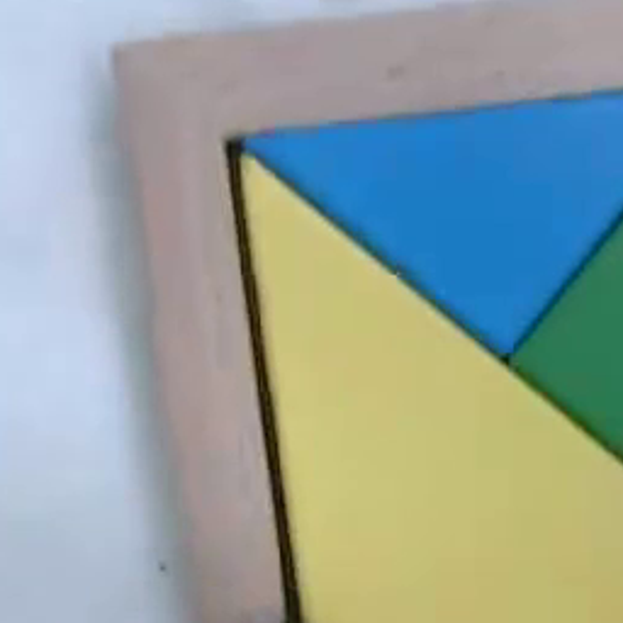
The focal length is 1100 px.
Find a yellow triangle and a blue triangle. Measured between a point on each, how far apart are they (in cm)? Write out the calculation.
Yellow triangle: pixel (480, 553), depth ≈ 11.6 cm
Blue triangle: pixel (485, 203), depth ≈ 10.8 cm
Difference across the image ≈ 3.5 cm
Depth difference = 11.6 − 10.8 = 0.8 cm
Straight-line distance = √(difference across the image² + depth difference²) = √(3.5² + 0.8²) = 3.6 cm
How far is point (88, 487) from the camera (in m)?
0.119
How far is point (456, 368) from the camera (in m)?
0.111
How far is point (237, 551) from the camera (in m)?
0.117
